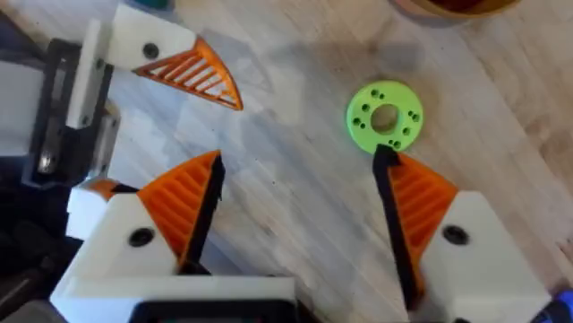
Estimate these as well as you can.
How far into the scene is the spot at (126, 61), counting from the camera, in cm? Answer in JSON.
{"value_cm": 21.8}

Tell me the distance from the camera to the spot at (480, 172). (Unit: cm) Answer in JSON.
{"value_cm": 42.8}

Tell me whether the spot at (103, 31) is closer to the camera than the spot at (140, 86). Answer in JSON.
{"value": true}

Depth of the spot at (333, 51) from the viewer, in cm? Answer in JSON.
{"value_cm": 39.2}

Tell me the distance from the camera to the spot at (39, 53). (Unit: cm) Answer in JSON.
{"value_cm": 39.2}

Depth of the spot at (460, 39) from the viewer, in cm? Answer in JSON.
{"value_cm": 38.8}

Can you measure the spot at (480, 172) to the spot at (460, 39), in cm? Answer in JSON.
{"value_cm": 17.1}

